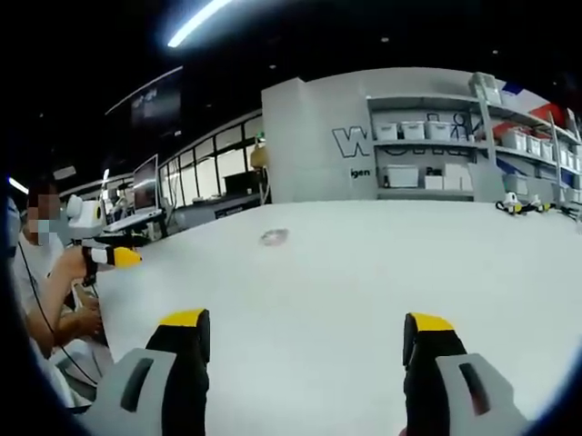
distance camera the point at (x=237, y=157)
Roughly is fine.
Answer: About 4.0 meters
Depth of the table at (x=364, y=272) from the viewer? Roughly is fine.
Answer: About 0.3 meters
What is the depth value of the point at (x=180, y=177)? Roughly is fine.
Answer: About 4.8 meters
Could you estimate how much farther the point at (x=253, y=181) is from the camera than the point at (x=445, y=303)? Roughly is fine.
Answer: About 2.9 meters
